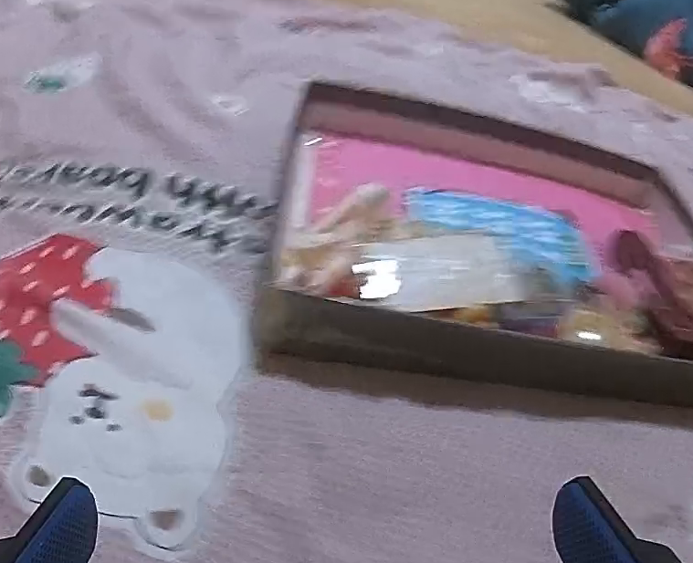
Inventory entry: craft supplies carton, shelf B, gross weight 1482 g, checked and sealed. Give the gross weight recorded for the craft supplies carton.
1482 g
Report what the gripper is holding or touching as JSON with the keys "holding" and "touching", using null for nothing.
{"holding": null, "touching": null}
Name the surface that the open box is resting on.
a pink printed cloth
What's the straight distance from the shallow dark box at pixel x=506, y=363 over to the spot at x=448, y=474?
About 6 centimetres
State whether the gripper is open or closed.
open
